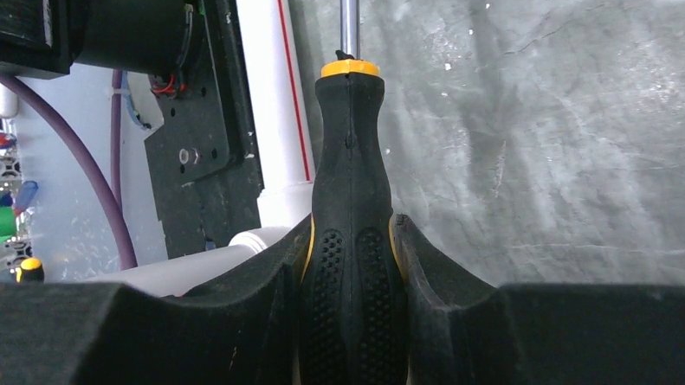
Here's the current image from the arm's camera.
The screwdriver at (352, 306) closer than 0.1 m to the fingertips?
Yes
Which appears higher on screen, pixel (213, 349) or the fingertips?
The fingertips
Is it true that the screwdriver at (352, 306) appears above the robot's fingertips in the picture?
No
